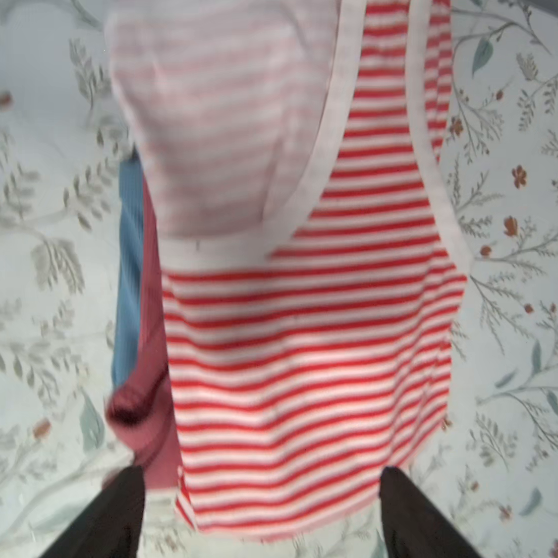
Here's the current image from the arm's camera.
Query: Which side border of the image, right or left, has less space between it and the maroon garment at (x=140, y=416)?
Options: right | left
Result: left
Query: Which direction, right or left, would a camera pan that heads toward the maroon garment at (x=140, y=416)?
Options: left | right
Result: left
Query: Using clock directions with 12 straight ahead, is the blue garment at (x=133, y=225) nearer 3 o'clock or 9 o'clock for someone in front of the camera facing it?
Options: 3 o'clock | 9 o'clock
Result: 3 o'clock
